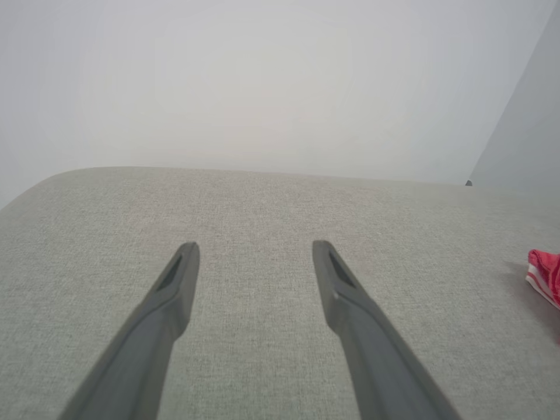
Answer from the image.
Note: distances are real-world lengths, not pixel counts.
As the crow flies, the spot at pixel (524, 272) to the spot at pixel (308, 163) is 18.5 in.
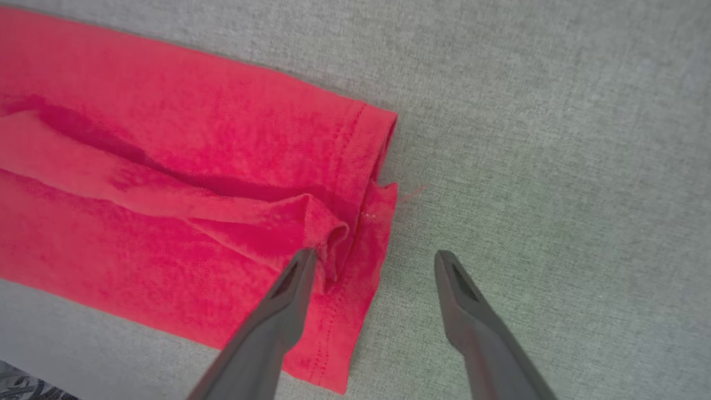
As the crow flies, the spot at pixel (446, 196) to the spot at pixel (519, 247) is 1.4 in.
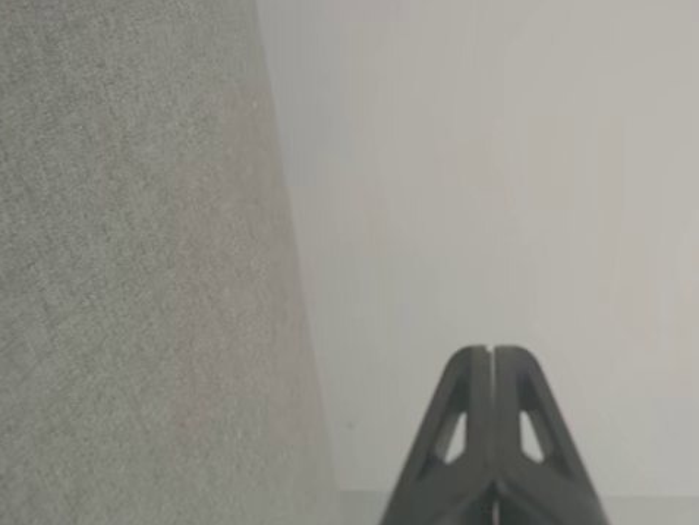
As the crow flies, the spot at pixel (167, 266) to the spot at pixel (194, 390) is 2.1 in.
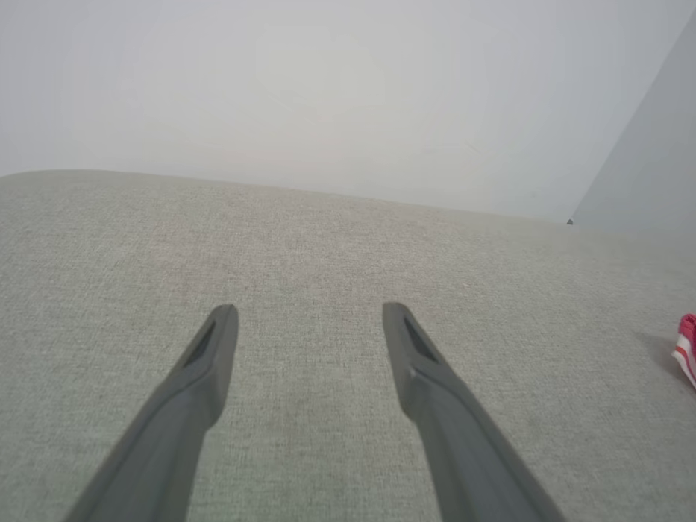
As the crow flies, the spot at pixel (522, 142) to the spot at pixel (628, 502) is 23.0 in.
